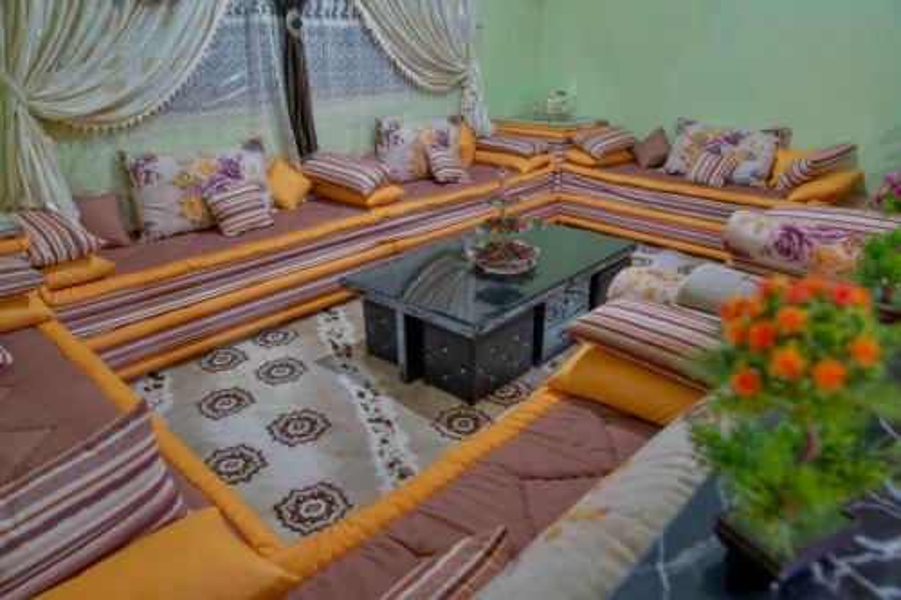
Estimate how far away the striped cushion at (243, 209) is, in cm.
329.3
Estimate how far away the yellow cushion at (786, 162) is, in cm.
423.8
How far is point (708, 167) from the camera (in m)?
4.293
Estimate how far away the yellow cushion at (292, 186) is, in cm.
375.8
